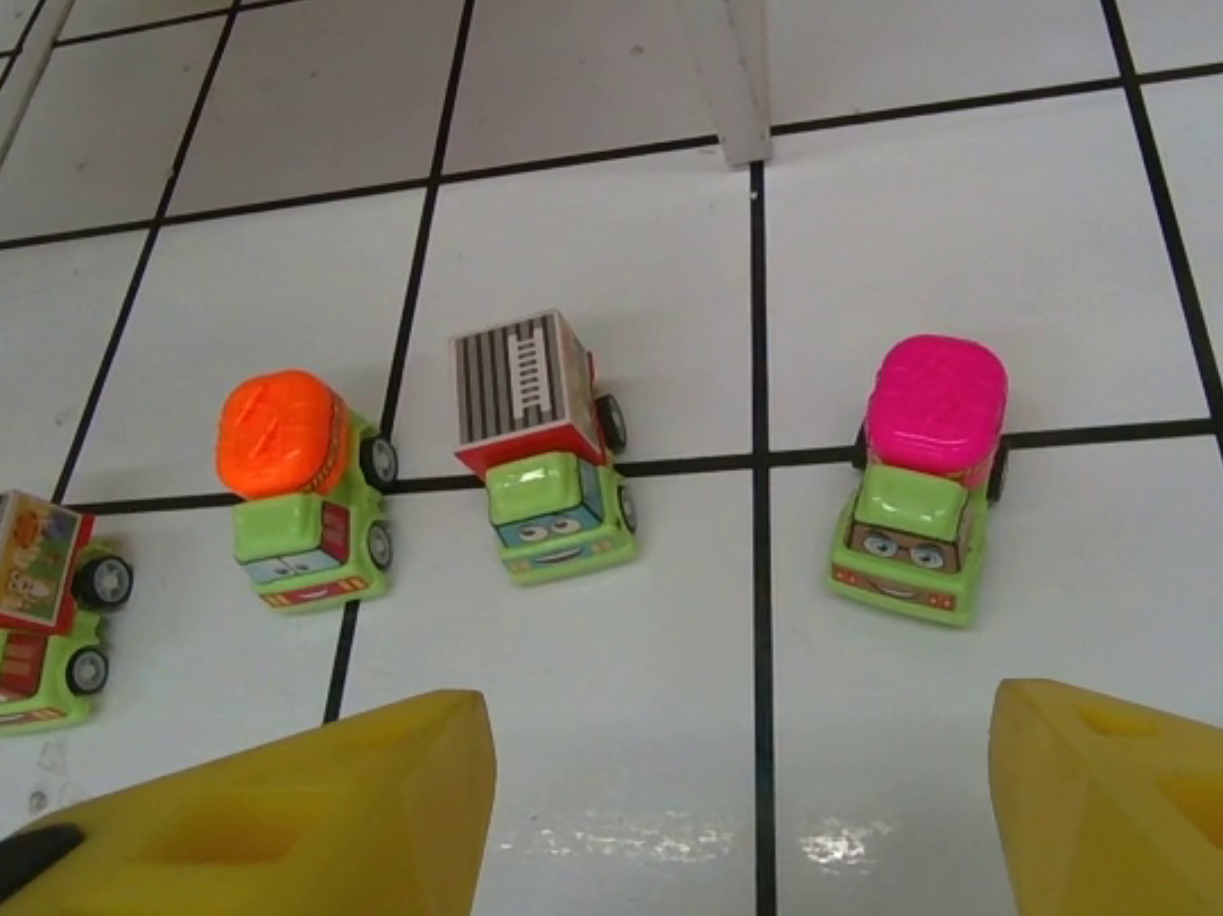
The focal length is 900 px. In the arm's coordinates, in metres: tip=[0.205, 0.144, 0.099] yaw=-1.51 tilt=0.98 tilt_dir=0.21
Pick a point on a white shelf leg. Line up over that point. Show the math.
White shelf leg: pixel (708, 1)
Spot straight below the gripper: (843, 805)
Gap right in the picture ≈ -0.010 m
Gap up in the picture ≈ 0.159 m
Picture right, in the arm's axes = (cos(yaw), sin(yaw)) = (cos(-1.51), sin(-1.51)) = (0.061, -0.998)
Picture up, in the arm's axes = (-sin(yaw), cos(yaw)) = (0.998, 0.061)
Move = gap right × picture right + gap up × picture up = -0.010 × (0.061, -0.998) + 0.159 × (0.998, 0.061) = (0.158, 0.020) m
Goal = tip + move = (0.205, 0.144) + (0.158, 0.020) = (0.363, 0.164) m
Distance to move = √(0.158² + 0.020²) = 0.159 m
Lined up already (within 0.02 m)? 0.159 ≥ 0.02, so no
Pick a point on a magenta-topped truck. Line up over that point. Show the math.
Magenta-topped truck: pixel (923, 476)
Spot straight below the gripper: (843, 805)
Gap right in the picture ≈ 0.022 m
Gap up in the picture ≈ 0.054 m
Picture right, in the arm's axes = (cos(yaw), sin(yaw)) = (cos(-1.51), sin(-1.51)) = (0.061, -0.998)
Picture up, in the arm's axes = (-sin(yaw), cos(yaw)) = (0.998, 0.061)
Move = gap right × picture right + gap up × picture up = 0.022 × (0.061, -0.998) + 0.054 × (0.998, 0.061) = (0.055, -0.019) m
Goal = tip + move = (0.205, 0.144) + (0.055, -0.019) = (0.260, 0.125) m
Distance to move = √(0.055² + (-0.019)²) = 0.058 m
Lined up already (within 0.02 m)? 0.058 ≥ 0.02, so no
